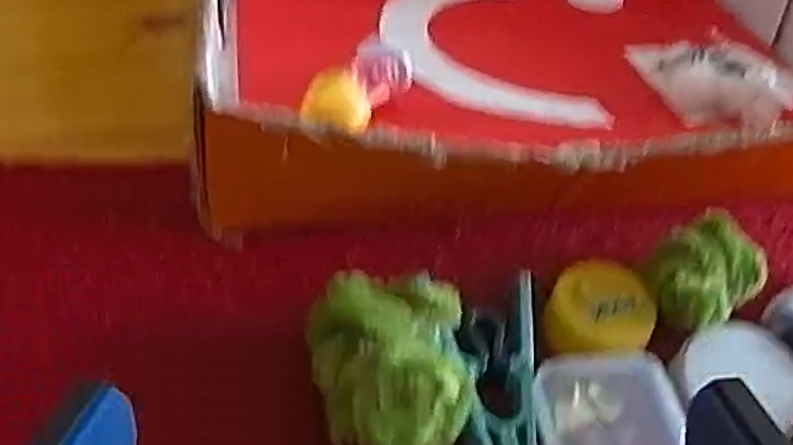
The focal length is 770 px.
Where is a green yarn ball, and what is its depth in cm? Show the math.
Pixel: (389, 376)
Edges: (313, 381), (463, 355)
Size in pixels = √((463 − 313)² + (381 − 355)²) = 152 px
Physical size ≈ 3.3 cm
Distance from the camera = focal length × physical size / size in pixels = 770 × 3.3 / 152 = 16.7 cm
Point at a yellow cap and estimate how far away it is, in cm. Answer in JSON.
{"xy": [603, 307], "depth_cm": 19.7}
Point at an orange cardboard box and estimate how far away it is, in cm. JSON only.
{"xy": [534, 175], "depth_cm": 20.9}
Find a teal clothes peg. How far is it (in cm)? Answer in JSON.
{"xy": [499, 401], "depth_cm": 17.5}
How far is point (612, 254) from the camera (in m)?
0.227
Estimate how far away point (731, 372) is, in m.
0.181
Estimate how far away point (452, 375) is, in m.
0.155
